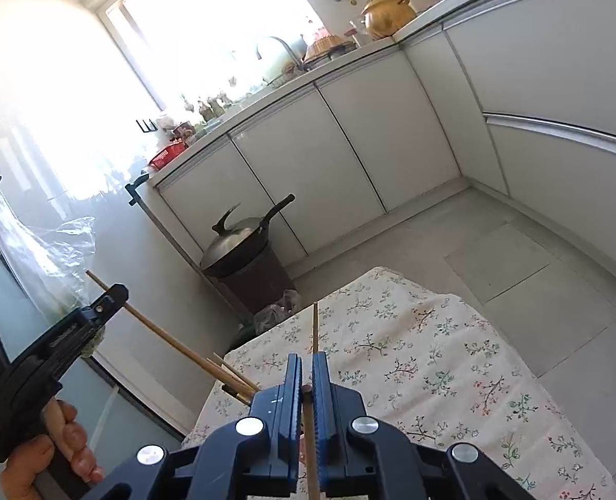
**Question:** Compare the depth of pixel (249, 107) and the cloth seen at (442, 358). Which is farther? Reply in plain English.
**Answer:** When pixel (249, 107) and the cloth seen at (442, 358) are compared by camera distance, the farther is pixel (249, 107).

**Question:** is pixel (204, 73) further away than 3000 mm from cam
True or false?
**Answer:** False

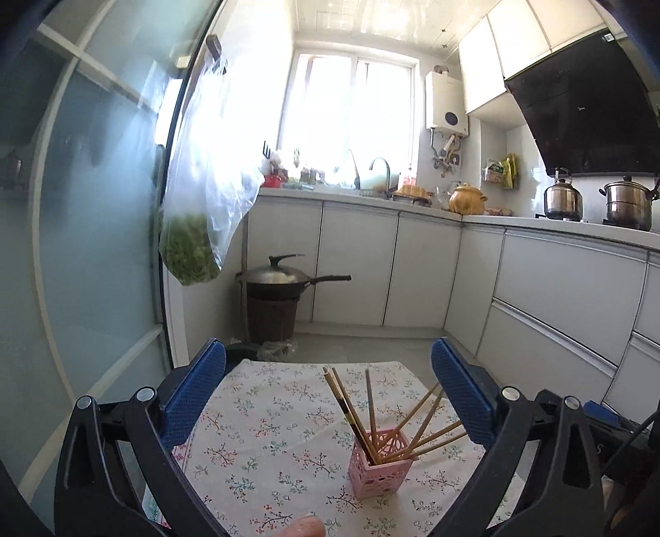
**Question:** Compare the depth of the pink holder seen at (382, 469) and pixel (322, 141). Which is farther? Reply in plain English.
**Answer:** When the pink holder seen at (382, 469) and pixel (322, 141) are compared by camera distance, the farther is pixel (322, 141).

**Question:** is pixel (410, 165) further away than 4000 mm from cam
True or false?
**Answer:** False

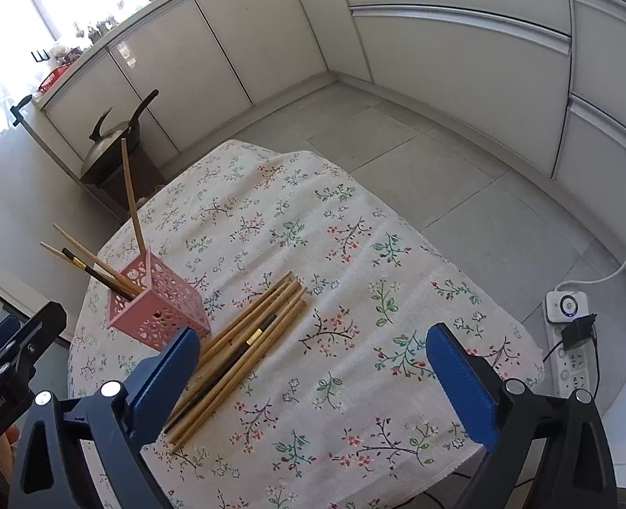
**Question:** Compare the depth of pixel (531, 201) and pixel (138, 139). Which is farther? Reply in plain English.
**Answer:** When pixel (531, 201) and pixel (138, 139) are compared by camera distance, the farther is pixel (138, 139).

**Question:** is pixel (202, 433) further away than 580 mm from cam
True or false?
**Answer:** False

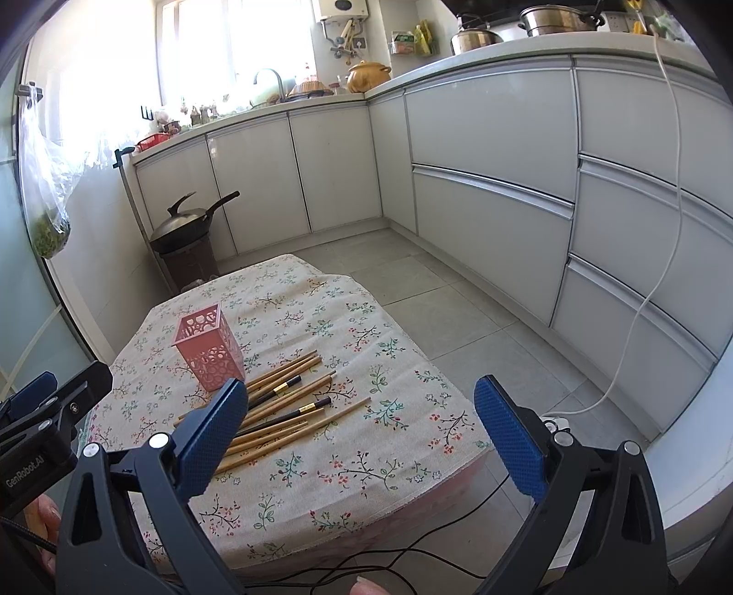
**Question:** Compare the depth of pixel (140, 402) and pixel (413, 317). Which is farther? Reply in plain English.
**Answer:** When pixel (140, 402) and pixel (413, 317) are compared by camera distance, the farther is pixel (413, 317).

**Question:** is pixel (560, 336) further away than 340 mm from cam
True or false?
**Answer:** True

